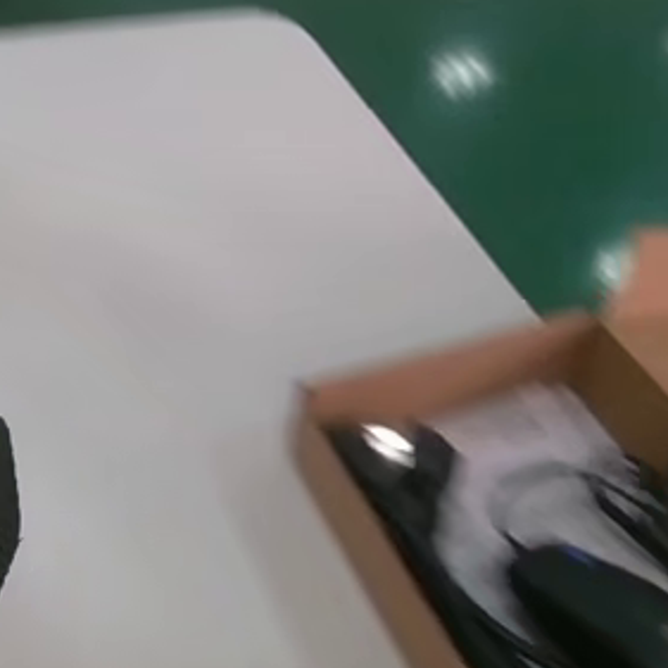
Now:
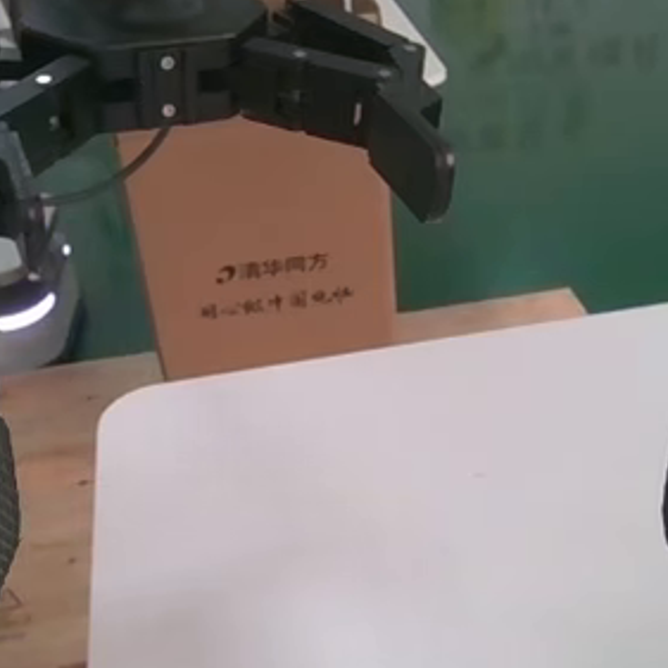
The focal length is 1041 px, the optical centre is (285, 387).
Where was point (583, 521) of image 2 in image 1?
[53, 227]
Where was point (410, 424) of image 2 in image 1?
out of view
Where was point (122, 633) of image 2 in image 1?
out of view
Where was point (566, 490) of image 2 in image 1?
[42, 197]
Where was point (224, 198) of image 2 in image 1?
out of view
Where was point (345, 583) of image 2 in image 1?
out of view
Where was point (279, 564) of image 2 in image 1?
out of view
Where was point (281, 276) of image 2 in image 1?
out of view
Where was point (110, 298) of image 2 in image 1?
out of view
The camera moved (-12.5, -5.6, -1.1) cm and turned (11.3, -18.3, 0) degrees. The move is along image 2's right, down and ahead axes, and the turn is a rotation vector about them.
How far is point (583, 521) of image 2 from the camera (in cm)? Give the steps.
Same point in image 1: (53, 227)
Lens distortion: small
Corrected for the turn = (53, 227) rotated by (-11.3, 18.3, 0) degrees = (391, 436)
Parallax in x = 391 - 583 = -192 px
Pixels from centre = 391 - 285 = 106 px
Depth = (focal length * move right - pixels from centre * move ahead) / parallax = (1041 * (-12.5) - 106 * (-1.1)) / (-192) = (-13012.5 - (-116.6)) / (-192) = -12895.9 / (-192) = 67.2 cm
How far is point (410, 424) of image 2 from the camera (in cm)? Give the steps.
Same point in image 1: out of view, so can't triangulate
Estimated depth ~ 76.3 cm
